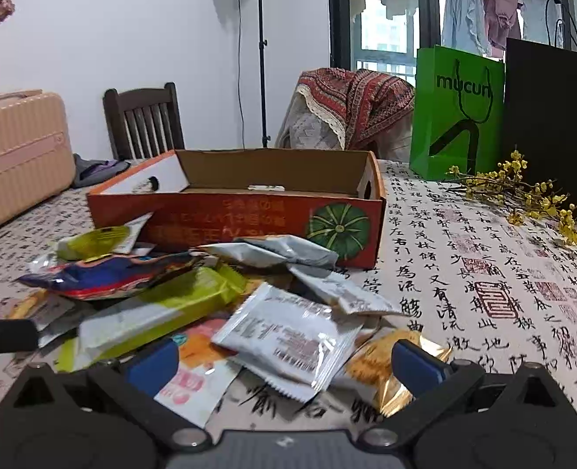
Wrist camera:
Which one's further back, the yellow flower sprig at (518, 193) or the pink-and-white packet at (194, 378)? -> yellow flower sprig
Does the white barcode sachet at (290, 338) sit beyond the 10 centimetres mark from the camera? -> Yep.
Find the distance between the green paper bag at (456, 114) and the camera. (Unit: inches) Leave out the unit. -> 21
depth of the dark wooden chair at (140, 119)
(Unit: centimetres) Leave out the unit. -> 104
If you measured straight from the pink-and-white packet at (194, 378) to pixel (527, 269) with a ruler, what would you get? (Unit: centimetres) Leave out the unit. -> 35
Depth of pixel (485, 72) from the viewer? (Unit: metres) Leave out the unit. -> 0.49
